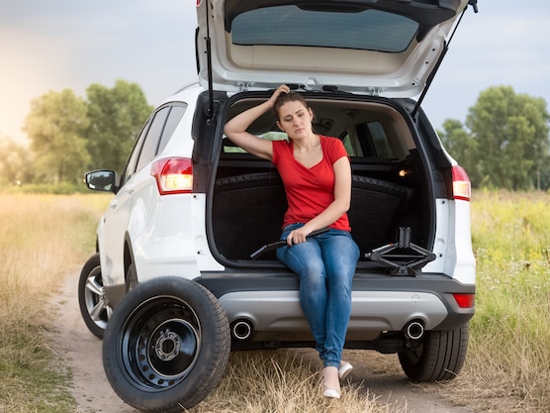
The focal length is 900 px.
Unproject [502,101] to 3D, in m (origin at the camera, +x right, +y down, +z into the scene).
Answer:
(16.13, -7.45, 63.99)

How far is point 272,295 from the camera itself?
4488 mm

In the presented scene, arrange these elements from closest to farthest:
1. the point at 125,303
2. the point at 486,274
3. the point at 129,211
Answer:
the point at 125,303, the point at 129,211, the point at 486,274

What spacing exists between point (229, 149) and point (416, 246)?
6.07 feet

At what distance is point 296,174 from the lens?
5.02 metres

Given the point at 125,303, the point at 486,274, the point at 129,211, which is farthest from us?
the point at 486,274

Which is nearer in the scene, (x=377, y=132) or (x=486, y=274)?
(x=377, y=132)

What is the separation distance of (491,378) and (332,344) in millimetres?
1369

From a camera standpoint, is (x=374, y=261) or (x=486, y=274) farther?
(x=486, y=274)

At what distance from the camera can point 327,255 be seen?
188 inches

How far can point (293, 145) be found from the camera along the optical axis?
5136mm

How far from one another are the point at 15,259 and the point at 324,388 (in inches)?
238

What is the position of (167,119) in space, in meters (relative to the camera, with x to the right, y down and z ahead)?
(-0.65, -0.52, 5.44)

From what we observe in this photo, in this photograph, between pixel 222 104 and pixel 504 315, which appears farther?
pixel 504 315

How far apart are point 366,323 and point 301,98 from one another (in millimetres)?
1272

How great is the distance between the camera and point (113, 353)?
14.8 ft

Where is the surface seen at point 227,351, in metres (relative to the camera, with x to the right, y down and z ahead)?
(-0.23, 0.69, 4.34)

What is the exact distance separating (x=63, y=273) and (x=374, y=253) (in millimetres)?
7342

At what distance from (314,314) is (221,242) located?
1.00 metres

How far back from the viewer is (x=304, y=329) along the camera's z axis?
183 inches

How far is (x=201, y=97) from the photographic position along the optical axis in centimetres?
494

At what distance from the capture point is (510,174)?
196 feet

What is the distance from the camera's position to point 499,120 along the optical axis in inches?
2502
